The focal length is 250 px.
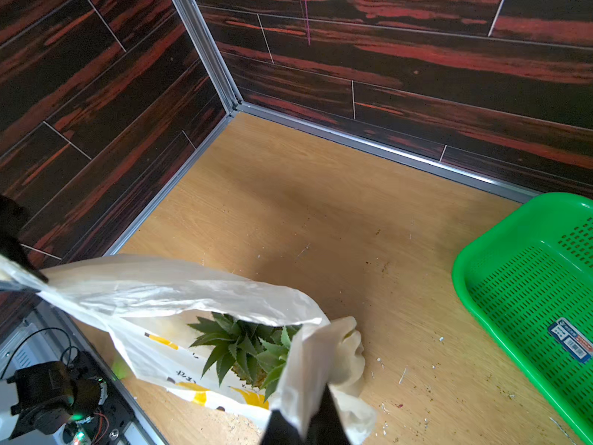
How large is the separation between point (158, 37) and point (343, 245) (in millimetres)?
671

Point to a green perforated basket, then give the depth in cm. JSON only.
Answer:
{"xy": [553, 308], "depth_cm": 40.7}

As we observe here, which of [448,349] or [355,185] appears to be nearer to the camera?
[448,349]

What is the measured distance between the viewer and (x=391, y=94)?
1.715 ft

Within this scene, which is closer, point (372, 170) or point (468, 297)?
point (468, 297)

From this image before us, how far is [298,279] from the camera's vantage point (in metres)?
0.525

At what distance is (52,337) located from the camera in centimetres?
58.9

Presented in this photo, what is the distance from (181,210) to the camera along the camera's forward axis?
681 millimetres

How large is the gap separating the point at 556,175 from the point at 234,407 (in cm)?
64.4

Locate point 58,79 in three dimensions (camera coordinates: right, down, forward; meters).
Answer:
(-0.494, -0.276, 0.514)

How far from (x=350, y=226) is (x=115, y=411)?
1.889 feet

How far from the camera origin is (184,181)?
0.730 metres

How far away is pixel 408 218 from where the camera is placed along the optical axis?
0.535 m

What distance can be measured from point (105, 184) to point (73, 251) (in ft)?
0.617

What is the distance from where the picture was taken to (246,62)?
69.8 centimetres

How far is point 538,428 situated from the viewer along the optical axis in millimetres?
356

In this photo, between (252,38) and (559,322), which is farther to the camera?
(252,38)

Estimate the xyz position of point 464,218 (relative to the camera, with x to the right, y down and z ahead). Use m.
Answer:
(0.346, -0.008, 0.509)
